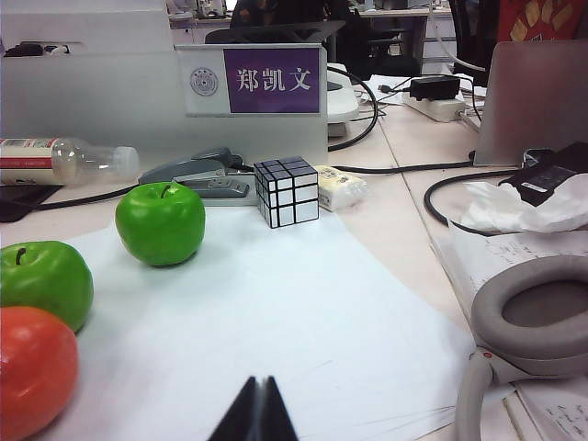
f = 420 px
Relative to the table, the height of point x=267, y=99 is 10.2 centimeters.
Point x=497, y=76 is 12.2 centimeters above the table.
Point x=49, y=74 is 14.0 centimeters above the table.
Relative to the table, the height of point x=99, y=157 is 3.7 centimeters.
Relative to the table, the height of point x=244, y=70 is 14.1 centimeters.
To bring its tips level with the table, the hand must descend 15.4 centimeters.
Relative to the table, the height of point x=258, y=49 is 16.5 centimeters.
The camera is 23.3 centimeters above the table.
